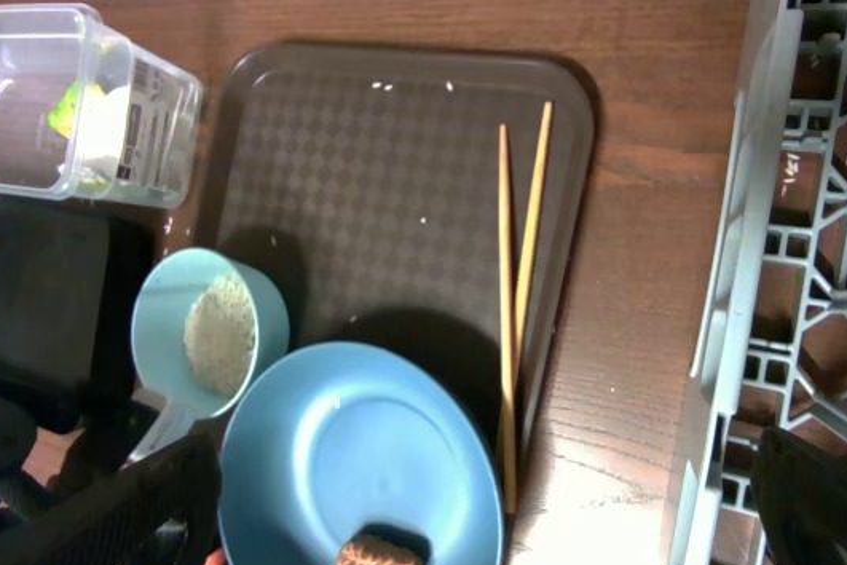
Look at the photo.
So how far away from us is the blue plate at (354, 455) in this picture? 0.363 m.
can u tell if the brown tray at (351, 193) is left or right of gripper Left.
The light-blue cup sideways from the fingers: how far? Left 0.216 m.
How much more forward travel do the fingers need to be level with the brown tray? 0.296 m.
